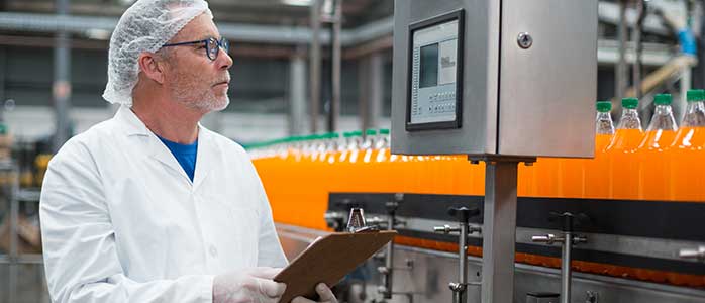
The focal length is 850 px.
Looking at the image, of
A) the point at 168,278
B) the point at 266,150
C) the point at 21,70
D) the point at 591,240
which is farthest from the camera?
the point at 21,70

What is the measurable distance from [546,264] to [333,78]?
2.91 meters

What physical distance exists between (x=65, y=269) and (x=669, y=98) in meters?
1.26

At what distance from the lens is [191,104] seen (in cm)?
197

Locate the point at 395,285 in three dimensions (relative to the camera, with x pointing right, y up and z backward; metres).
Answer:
(0.12, -0.38, -2.43)

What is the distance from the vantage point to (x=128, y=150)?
195 cm

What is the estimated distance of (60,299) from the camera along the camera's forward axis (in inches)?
71.0

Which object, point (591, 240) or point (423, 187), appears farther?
point (423, 187)

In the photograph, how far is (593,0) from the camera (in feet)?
5.05

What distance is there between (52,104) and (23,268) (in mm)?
4137

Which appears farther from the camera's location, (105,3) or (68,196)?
(105,3)

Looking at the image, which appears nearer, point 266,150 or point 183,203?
point 183,203

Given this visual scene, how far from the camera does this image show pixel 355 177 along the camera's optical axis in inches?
115

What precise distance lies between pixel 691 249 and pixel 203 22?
3.95 ft

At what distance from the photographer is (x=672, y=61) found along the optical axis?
7.65m

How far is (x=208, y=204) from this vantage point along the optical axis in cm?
200

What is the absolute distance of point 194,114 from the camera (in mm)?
1996

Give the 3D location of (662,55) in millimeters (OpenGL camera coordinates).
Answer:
(3002, 935, -8281)

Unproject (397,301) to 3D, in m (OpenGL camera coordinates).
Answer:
(0.13, -0.42, -2.42)

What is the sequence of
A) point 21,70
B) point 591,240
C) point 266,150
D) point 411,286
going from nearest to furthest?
point 591,240
point 411,286
point 266,150
point 21,70

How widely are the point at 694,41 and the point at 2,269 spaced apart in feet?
25.4

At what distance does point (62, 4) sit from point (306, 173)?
6700 mm

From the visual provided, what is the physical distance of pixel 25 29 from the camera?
28.9 ft
